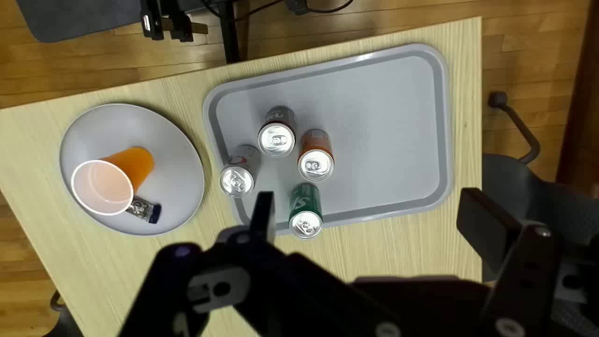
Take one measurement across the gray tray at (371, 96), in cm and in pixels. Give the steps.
Physical size ~ 30.3 cm
Edges: (319, 63), (350, 222)
Apparent size = sqrt((350 - 319)**2 + (222 - 63)**2) = 162 px
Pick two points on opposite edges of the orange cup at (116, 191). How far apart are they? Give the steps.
Physical size ~ 8.9 cm
Edges: (106, 156), (123, 211)
Apparent size = sqrt((123 - 106)**2 + (211 - 156)**2) = 58 px
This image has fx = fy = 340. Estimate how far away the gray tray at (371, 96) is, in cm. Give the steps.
Depth = focal length * physical size / apparent size = 340 * 30.3 / 162 = 63.6 cm
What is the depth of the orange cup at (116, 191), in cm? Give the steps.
Depth = focal length * physical size / apparent size = 340 * 8.9 / 58 = 52.2 cm
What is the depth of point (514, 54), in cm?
125.1
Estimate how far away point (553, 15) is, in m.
1.199
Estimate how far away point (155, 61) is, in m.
1.277
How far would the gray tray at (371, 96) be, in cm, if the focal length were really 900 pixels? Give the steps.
Depth = focal length * physical size / apparent size = 900 * 30.3 / 162 = 168.3 cm
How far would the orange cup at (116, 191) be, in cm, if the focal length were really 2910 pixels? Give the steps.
Depth = focal length * physical size / apparent size = 2910 * 8.9 / 58 = 446.5 cm
